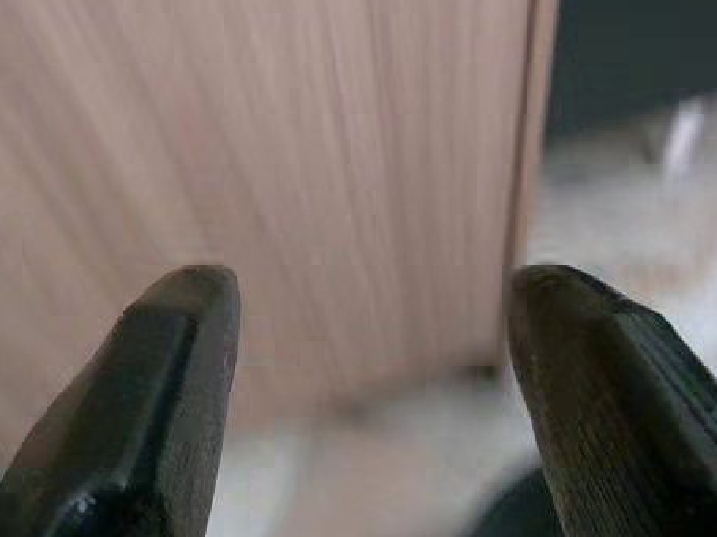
How far is the spot at (x=338, y=13) from where the picture was taken? -> 38.5 cm.
Is the spot at (x=384, y=95) nearer than 80 cm to the camera or not? -> Yes.
Compare the spot at (x=367, y=416) with the spot at (x=117, y=153): which one is closer to the camera? -> The spot at (x=117, y=153).
Which object has the greater depth, the spot at (x=694, y=258) or the spot at (x=376, y=82)? -> The spot at (x=694, y=258).
From where this photo was taken, how far away is the spot at (x=209, y=54)? -> 38.1 cm.
